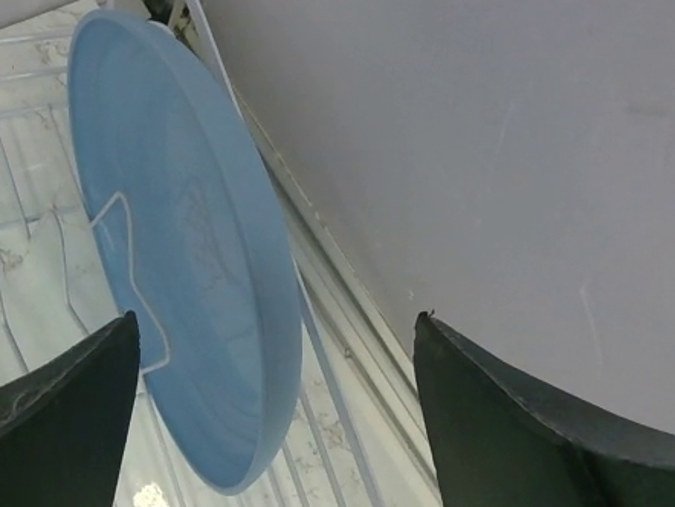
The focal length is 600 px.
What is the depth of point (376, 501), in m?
0.37
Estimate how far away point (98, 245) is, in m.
0.33
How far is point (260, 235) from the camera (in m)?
0.17
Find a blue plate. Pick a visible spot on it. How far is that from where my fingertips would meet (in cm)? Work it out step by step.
Where the fingertips would meet: pixel (275, 332), depth ≈ 14.9 cm
Blue plate: pixel (144, 144), depth ≈ 24.7 cm
Forward = object depth - fingertip depth = 24.7 - 14.9 = 9.8 cm
Right of the fingertips ≈ -5.5 cm
Down from the fingertips ≈ -6.4 cm
Straight-line distance = √(forward² + right² + down²) = √(9.8² + (-5.5)² + (-6.4)²) = 12.9 cm
